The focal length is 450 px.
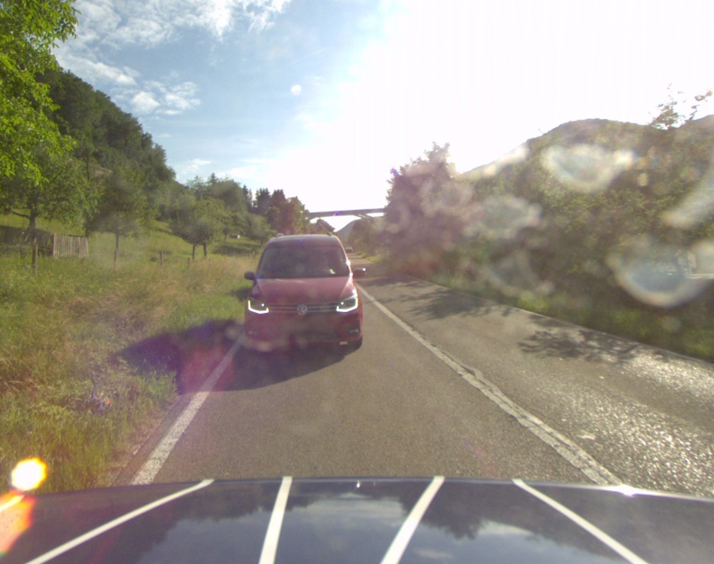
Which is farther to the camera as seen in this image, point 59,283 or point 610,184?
point 610,184

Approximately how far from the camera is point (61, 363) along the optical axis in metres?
5.09

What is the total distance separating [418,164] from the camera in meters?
32.6

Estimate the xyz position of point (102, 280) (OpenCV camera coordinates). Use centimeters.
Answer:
(-673, -4, 1093)

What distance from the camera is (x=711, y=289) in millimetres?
10900

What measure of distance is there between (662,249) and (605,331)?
3621 millimetres

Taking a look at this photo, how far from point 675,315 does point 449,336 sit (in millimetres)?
5322

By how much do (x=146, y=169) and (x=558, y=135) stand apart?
54.0 m

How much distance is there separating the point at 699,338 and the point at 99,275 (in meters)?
12.8

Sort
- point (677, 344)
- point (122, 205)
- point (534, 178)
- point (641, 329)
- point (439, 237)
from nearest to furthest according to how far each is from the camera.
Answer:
point (677, 344) → point (641, 329) → point (534, 178) → point (122, 205) → point (439, 237)

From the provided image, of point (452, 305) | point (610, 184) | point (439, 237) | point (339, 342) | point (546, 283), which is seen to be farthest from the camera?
point (439, 237)

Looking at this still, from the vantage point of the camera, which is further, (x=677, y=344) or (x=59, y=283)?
(x=59, y=283)

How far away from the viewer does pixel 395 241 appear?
36730mm

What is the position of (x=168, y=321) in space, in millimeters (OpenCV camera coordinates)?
(-3768, 792, 8478)

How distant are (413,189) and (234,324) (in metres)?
24.1

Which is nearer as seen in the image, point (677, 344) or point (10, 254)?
point (677, 344)

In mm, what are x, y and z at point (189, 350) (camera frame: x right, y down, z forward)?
(-2615, 1057, 6683)

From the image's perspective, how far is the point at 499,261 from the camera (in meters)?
17.0

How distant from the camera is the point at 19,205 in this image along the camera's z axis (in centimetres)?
1421

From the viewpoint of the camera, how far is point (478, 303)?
12910 millimetres

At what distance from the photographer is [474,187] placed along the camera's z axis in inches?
1167

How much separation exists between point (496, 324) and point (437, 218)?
15994mm

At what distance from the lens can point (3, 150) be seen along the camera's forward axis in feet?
25.9
